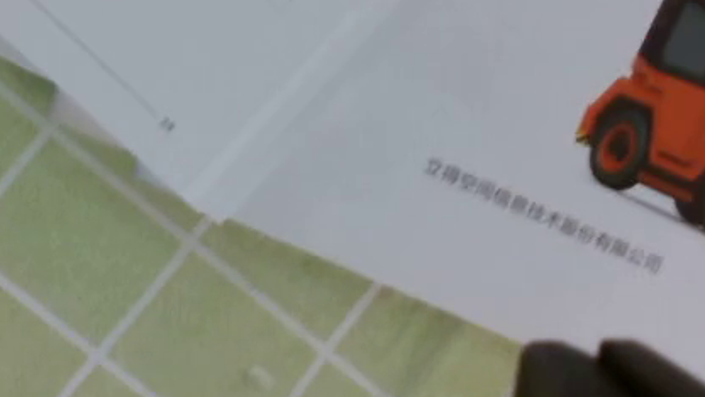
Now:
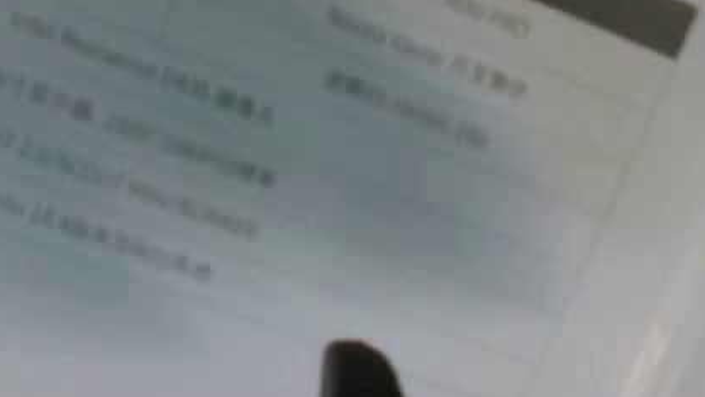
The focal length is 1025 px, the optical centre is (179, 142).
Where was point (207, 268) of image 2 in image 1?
out of view
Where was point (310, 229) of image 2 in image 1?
out of view
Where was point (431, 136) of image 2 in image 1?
out of view
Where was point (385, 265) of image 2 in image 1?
out of view
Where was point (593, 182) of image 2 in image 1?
out of view
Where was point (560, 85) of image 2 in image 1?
out of view
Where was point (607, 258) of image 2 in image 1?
out of view
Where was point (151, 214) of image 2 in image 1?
out of view
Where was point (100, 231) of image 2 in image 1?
out of view
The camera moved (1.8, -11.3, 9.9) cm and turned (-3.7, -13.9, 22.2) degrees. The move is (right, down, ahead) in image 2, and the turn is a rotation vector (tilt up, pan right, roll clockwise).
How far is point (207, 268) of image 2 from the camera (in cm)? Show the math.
In image 1: out of view, so can't triangulate
Depth: about 15.3 cm
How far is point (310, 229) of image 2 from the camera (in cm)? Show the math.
In image 1: out of view, so can't triangulate
Depth: about 15.2 cm
